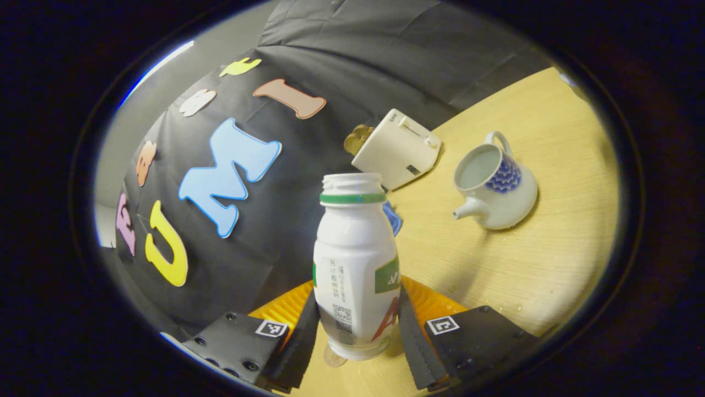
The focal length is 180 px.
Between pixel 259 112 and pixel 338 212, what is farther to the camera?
pixel 259 112

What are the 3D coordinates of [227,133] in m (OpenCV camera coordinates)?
(-0.463, -0.281, 0.477)

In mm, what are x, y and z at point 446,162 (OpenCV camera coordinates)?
(207, -98, 343)

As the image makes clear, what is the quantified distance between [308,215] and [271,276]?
0.26 m

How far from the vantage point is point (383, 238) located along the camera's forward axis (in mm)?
91

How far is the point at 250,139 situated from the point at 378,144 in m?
0.44

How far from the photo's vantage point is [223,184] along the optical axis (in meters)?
0.46

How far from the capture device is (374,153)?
0.38 m

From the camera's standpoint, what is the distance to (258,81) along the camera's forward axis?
1.747ft

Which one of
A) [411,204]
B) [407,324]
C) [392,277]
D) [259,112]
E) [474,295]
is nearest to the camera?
[407,324]

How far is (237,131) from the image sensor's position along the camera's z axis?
19.15 inches

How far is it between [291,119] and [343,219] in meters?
0.60

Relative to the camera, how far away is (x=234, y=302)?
0.41 metres

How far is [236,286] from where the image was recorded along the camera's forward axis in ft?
1.40

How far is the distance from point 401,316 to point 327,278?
0.176 feet

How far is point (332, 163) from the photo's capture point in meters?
0.55

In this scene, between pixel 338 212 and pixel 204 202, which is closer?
pixel 338 212

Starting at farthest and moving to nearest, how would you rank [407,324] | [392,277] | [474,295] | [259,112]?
1. [259,112]
2. [474,295]
3. [392,277]
4. [407,324]

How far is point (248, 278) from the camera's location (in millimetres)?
442

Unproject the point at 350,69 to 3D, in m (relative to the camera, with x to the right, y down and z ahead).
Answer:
(-0.016, -0.647, 0.556)

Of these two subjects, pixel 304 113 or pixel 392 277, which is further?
pixel 304 113

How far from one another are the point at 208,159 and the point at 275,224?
378 mm

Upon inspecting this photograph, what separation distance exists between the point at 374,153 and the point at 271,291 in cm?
55.7
